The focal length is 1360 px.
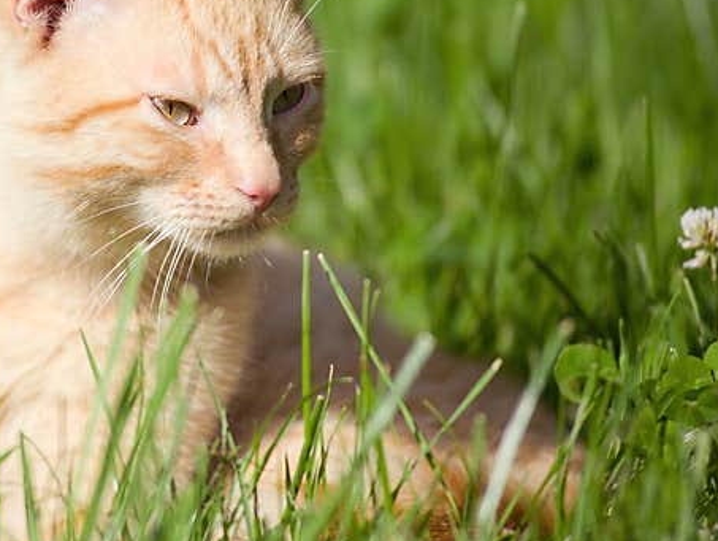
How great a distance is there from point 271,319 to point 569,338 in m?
0.50

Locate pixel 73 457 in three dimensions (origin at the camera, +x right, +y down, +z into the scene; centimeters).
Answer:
(-38, 25, 180)

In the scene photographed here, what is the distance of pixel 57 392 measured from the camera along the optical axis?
5.97ft

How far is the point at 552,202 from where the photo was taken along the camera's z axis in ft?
8.98

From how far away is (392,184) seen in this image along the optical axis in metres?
2.91

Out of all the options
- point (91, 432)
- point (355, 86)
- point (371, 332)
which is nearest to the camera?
point (91, 432)

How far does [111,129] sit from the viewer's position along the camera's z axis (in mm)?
1746

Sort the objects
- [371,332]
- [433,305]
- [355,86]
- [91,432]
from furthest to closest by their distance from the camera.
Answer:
[355,86]
[433,305]
[371,332]
[91,432]

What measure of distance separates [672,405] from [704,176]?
3.33ft

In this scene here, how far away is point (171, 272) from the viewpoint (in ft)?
6.00

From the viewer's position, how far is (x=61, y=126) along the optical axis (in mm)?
1763

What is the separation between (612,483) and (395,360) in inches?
17.1

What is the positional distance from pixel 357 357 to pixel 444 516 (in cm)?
35

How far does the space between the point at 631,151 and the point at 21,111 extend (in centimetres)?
149

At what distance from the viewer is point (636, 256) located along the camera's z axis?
90.8 inches

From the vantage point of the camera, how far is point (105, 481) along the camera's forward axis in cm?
156

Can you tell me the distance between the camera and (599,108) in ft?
9.99

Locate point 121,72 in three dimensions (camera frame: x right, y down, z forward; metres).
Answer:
(-0.31, -0.26, 1.76)

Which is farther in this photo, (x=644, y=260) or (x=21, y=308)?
(x=644, y=260)

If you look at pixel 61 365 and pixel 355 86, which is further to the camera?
pixel 355 86

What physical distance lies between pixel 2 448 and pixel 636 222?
4.16 feet

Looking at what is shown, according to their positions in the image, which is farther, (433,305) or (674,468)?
(433,305)

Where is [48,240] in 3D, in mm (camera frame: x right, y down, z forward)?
(-419, -40, 1814)
